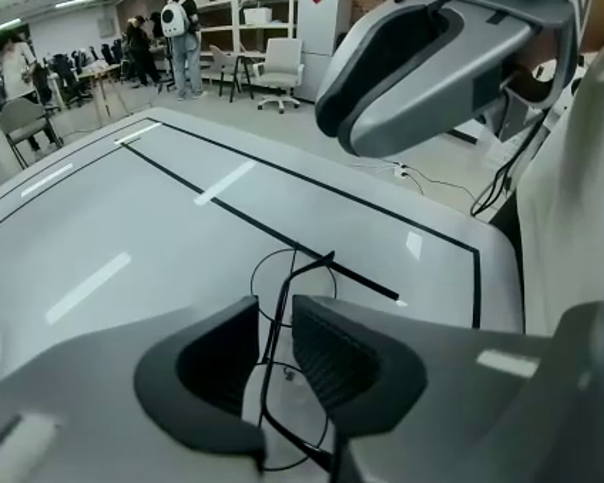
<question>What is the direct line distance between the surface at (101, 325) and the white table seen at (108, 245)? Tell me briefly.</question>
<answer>Looks like 6.7 centimetres.</answer>
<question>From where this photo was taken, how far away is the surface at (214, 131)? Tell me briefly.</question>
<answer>About 25.5 centimetres from the camera.</answer>
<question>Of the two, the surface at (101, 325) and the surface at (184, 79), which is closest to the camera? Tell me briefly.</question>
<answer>the surface at (101, 325)</answer>
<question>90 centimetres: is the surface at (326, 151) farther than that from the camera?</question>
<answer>Yes.</answer>
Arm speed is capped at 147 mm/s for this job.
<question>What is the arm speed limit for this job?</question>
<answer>The arm speed limit is 147 mm/s.</answer>
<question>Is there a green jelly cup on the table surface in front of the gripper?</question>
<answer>No, there isn't one.</answer>
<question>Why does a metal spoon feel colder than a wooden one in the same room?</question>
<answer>Metal conducts heat away from your hand faster than wood does.</answer>
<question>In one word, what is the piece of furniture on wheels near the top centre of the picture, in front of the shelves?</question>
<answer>Chair</answer>
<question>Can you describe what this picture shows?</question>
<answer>A gripper with dark ridged fingers is around a pair of thin-framed glasses over a white surface marked with black lines, with another robot arm at the upper right and people and chairs in the room behind.</answer>
